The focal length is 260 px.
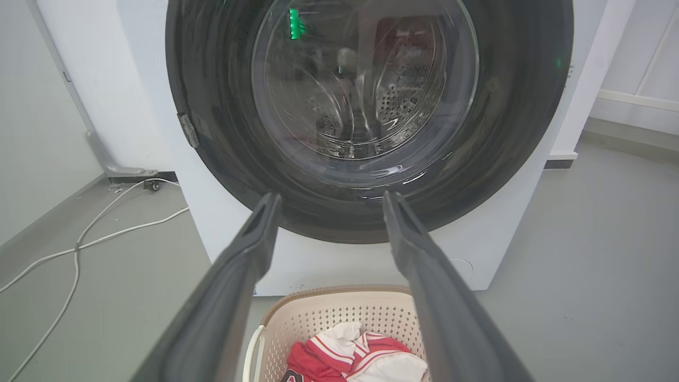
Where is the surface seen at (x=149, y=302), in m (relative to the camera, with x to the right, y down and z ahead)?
(-0.475, 0.302, 0.645)

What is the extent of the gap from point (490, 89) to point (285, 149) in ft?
1.012

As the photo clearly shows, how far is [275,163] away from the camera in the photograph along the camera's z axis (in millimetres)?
408

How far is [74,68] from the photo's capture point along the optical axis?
895mm

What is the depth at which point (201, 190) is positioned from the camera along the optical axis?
17.48 inches

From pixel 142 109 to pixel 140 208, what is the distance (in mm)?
382

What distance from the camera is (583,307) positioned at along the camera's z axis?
1.894ft

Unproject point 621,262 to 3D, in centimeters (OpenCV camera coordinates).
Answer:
(78.5, 21.7, 67.2)

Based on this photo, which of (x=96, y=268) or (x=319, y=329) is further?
(x=96, y=268)

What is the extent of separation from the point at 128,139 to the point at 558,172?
1796 mm

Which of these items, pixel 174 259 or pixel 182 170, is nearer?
pixel 182 170

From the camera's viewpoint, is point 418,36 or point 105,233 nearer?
point 418,36

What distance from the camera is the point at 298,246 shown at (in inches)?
20.26

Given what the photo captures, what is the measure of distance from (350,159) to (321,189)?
77 millimetres

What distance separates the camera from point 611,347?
1.630 ft

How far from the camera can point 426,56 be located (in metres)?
0.365

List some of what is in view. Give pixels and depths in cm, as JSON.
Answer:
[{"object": "door", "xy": [366, 106], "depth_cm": 41.3}]

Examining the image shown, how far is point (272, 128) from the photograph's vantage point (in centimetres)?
40.9
